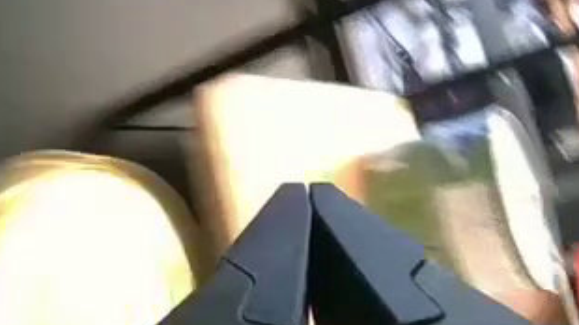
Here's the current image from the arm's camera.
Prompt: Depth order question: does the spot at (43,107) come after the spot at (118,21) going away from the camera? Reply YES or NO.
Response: NO

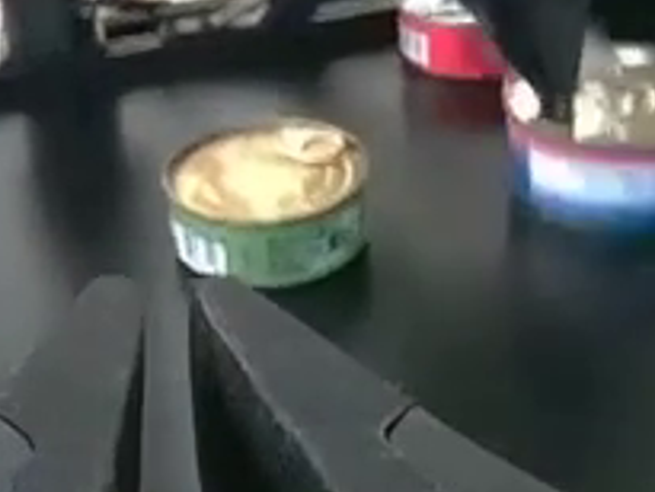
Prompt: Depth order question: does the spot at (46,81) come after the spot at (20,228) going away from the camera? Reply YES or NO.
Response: YES

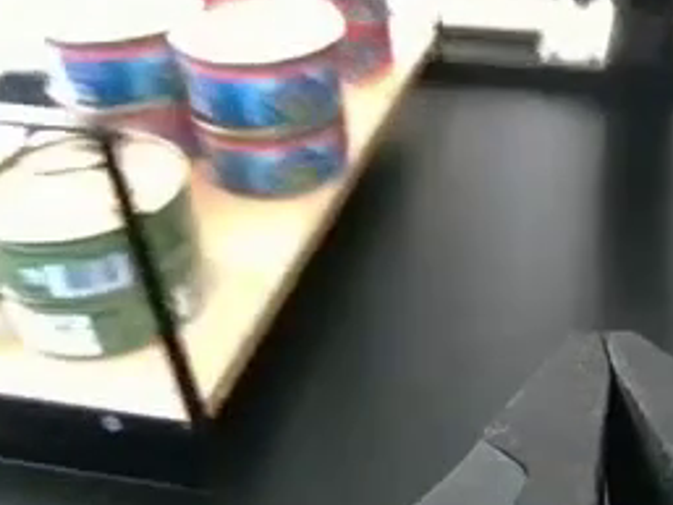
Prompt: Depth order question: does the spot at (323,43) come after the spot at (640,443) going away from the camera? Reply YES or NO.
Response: YES

